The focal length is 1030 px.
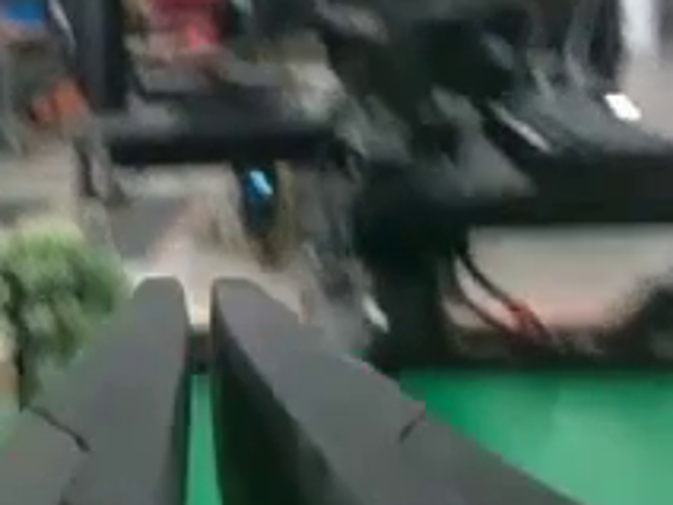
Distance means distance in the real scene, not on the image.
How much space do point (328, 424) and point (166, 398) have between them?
0.01 m

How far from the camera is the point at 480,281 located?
2.730 feet

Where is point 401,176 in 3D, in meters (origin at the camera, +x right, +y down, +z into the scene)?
(0.042, -0.055, 0.757)

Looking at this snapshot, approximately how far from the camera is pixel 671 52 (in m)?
5.35

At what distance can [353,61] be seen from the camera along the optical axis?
61.7 cm

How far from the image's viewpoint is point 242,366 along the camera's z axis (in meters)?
0.09

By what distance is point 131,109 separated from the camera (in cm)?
128.8

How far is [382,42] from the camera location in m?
0.60

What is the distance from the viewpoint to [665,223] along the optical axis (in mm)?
1168

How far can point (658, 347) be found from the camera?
800mm

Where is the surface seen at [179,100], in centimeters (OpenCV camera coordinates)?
(-19.8, -19.1, 127.9)

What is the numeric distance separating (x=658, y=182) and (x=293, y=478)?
1.14 m

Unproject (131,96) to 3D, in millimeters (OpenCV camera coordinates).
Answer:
(-264, -201, 1305)

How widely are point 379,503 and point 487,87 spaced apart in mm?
537

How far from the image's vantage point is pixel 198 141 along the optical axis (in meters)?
1.21
